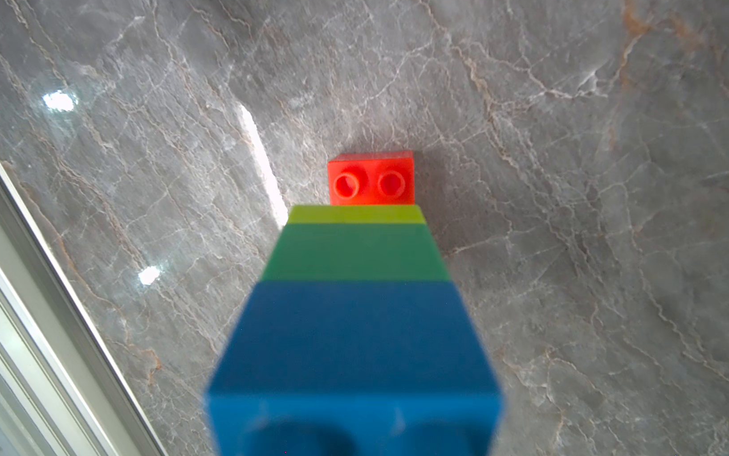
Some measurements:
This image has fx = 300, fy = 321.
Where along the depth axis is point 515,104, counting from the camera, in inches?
4.5 inches
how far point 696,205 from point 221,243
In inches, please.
7.8 inches
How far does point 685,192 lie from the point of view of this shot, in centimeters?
11.8 centimeters
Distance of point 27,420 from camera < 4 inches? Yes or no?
no
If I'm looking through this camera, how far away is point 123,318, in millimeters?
169 millimeters
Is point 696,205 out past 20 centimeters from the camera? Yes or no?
no
